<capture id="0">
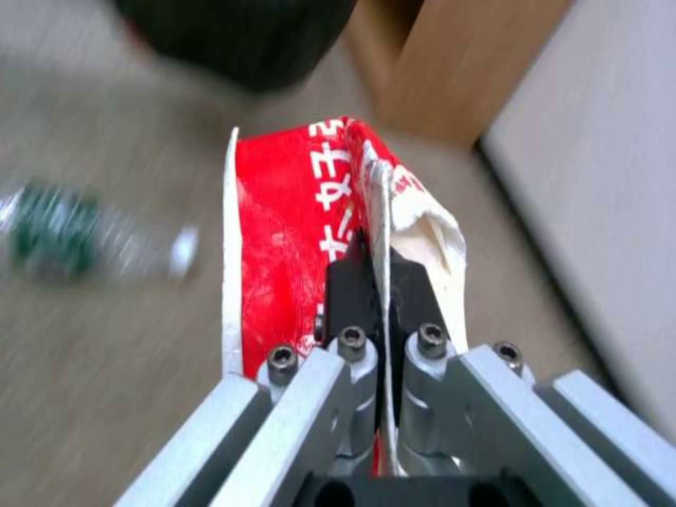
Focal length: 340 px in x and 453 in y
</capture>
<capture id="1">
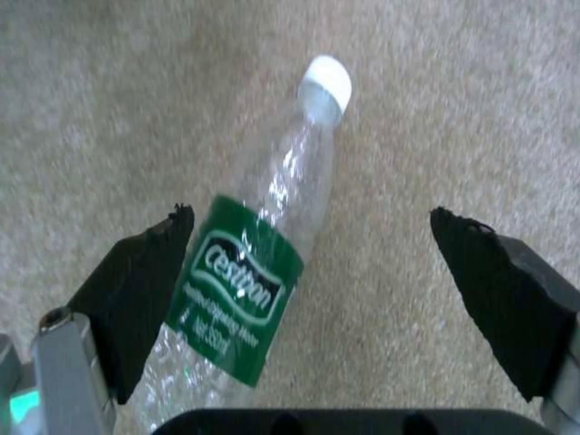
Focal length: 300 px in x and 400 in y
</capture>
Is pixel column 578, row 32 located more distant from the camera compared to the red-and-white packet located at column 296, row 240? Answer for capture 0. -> yes
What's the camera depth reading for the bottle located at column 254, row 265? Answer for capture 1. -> 14.5 centimetres
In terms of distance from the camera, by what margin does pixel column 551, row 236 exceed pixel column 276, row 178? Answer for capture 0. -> 63.1 centimetres
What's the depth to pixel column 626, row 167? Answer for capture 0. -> 64.5 centimetres
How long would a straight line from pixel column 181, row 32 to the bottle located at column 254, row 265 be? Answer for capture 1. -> 15.9 centimetres
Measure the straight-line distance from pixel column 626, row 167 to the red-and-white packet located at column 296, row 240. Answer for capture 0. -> 75.6 centimetres
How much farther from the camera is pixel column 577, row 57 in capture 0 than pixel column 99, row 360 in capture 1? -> 63.9 centimetres
